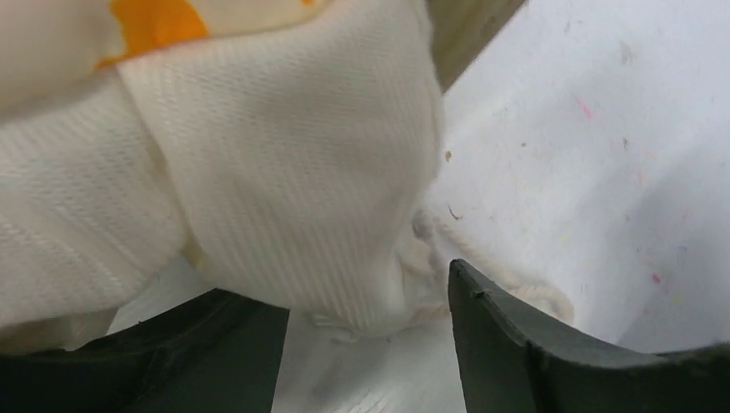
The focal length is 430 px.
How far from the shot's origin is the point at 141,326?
87mm

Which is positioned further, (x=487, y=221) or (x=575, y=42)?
(x=575, y=42)

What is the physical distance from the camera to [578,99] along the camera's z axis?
22.6cm

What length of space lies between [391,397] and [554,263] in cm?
10.3

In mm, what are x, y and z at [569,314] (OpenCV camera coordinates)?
(101, 53, 204)

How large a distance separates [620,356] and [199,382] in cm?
7.1

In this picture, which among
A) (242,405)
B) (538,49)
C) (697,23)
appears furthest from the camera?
(697,23)

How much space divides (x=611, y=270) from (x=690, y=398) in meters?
0.20

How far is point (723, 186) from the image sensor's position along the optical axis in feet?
0.78

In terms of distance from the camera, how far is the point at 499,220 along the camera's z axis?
0.20 meters

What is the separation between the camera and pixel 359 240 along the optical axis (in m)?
0.07

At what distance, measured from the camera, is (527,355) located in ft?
0.22

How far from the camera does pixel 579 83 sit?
8.98 inches

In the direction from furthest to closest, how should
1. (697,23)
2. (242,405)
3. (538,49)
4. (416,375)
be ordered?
(697,23) → (538,49) → (416,375) → (242,405)

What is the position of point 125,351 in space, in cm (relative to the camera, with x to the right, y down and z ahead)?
(-3.8, 2.3, 6.7)

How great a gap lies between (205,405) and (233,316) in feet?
0.07

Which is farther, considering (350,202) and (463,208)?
(463,208)

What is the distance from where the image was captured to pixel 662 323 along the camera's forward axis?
0.21m

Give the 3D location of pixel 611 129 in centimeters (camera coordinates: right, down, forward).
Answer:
(13.5, -4.3, 22.7)

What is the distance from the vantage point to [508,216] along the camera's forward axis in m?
0.21

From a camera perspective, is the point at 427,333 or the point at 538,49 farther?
the point at 538,49

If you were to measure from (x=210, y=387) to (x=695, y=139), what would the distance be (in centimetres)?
28.1
